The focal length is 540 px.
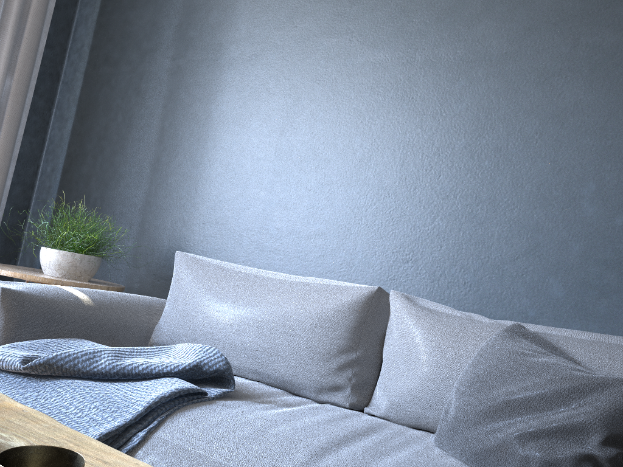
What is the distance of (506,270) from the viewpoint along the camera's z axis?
1781 millimetres

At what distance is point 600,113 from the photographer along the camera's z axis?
1.73 metres

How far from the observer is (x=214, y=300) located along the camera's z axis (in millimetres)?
1841

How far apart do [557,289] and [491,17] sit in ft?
3.29

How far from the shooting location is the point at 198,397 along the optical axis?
136 cm

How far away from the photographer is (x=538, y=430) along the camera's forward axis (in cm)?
103

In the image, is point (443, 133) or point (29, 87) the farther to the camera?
point (29, 87)

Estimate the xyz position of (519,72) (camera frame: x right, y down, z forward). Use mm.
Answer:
(721, -590, 1871)

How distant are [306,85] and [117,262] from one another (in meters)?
1.26

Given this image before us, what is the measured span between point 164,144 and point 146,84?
379 millimetres

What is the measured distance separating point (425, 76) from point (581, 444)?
1447 mm

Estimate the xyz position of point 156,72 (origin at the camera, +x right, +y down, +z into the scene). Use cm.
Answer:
(-79, -86, 274)

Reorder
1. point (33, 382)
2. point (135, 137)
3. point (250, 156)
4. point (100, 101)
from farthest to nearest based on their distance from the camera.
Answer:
point (100, 101)
point (135, 137)
point (250, 156)
point (33, 382)

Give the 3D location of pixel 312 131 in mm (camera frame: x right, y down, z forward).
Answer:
(4, -457, 2233)

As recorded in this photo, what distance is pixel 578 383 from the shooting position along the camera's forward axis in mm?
1038

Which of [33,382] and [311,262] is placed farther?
[311,262]

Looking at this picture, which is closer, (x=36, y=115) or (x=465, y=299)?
(x=465, y=299)

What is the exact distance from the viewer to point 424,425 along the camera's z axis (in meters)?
1.46

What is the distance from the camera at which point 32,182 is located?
303 centimetres

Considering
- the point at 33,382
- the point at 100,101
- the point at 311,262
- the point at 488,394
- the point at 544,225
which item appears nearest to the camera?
the point at 488,394

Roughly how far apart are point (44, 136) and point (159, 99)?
0.85 metres

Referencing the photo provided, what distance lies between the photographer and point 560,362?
115cm

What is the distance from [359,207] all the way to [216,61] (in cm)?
108
